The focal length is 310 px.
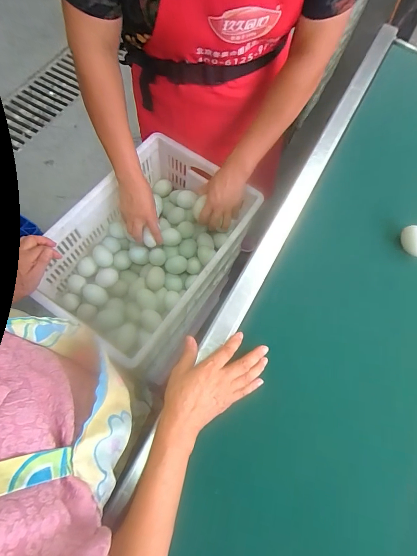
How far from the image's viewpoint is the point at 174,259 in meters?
0.758

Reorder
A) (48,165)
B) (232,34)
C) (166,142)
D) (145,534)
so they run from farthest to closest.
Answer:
(48,165) > (166,142) > (232,34) > (145,534)

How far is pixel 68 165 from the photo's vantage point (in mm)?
1605

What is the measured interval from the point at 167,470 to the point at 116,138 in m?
0.571

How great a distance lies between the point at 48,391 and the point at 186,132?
61.9 cm

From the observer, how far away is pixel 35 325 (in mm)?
313

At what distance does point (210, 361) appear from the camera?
421 mm

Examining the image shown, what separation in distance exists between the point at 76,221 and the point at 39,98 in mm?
1608

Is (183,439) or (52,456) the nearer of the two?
(52,456)

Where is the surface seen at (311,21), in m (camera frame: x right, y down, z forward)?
(0.167, -0.416, 0.496)

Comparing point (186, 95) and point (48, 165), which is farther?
point (48, 165)

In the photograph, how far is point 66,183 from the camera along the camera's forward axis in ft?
5.157

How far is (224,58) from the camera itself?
0.533m

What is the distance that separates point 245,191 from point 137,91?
1.077 ft

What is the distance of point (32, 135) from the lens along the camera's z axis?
5.498ft

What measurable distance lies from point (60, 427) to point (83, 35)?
538mm

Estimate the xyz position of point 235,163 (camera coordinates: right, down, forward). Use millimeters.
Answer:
(59, -248, 663)

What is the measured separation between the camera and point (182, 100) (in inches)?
24.79

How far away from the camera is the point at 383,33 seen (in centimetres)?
79.6

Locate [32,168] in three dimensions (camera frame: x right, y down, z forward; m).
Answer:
(-0.920, -0.571, 1.598)

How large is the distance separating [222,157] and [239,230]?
203 mm

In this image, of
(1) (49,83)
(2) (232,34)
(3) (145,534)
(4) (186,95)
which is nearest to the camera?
(3) (145,534)
